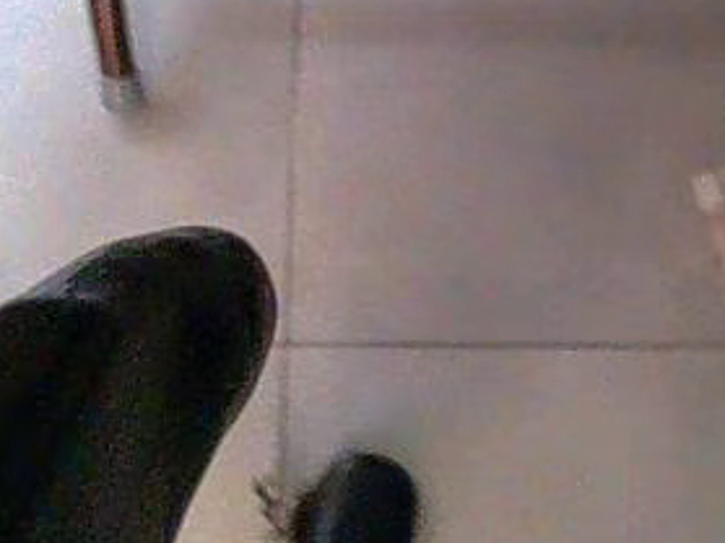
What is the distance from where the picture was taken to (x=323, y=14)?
0.653 meters

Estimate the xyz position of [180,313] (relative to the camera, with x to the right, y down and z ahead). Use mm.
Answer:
(-15, 3, 90)

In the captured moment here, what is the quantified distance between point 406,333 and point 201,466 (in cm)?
54.6

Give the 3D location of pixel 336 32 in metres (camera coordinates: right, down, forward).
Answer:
(-0.016, -0.150, 0.652)

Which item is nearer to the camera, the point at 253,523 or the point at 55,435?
the point at 55,435

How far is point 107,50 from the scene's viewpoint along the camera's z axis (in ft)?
2.094

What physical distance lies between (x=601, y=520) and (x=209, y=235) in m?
0.577

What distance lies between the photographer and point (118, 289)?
84 mm

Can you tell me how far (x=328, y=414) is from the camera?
64.6 centimetres

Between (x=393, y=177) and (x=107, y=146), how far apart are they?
17.7 centimetres

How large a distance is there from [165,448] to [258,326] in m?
0.022

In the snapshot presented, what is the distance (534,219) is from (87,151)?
0.279 metres

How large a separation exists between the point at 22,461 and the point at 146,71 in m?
0.622

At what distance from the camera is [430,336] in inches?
25.33

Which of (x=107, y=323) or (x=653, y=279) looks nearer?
(x=107, y=323)

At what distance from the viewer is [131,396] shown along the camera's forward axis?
79mm

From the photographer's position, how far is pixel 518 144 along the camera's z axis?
0.643 meters

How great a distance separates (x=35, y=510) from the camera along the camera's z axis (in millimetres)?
66

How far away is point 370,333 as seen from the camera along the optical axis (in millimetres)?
646

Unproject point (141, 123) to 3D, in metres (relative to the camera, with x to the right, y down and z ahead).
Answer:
(-0.136, -0.093, 0.662)
